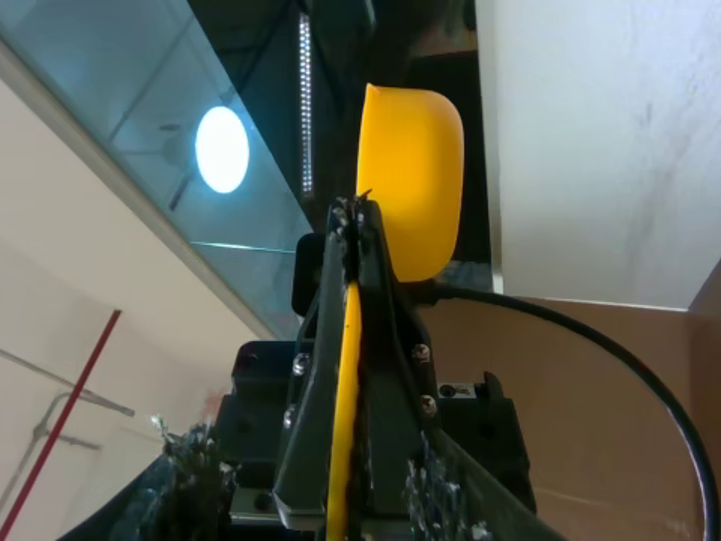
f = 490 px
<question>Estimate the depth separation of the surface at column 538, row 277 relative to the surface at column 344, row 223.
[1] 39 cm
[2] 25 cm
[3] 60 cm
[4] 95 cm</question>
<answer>4</answer>
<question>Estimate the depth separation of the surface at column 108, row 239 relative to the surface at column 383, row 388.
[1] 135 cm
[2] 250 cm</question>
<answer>1</answer>
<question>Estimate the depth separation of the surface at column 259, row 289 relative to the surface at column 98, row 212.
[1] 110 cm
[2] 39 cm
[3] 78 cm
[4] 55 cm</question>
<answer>2</answer>
